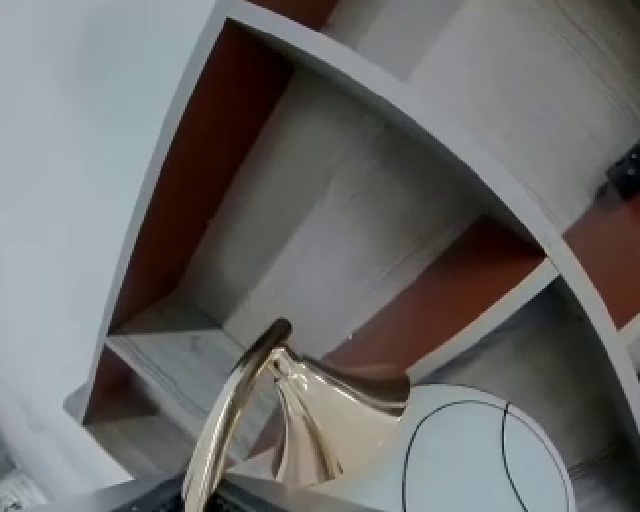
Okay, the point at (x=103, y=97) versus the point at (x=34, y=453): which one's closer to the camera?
the point at (x=103, y=97)
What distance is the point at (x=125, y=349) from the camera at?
about 271 mm
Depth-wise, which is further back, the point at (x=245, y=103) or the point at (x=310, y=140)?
the point at (x=310, y=140)
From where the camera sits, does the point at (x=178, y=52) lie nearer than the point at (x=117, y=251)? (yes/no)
yes
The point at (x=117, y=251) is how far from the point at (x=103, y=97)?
about 235 mm
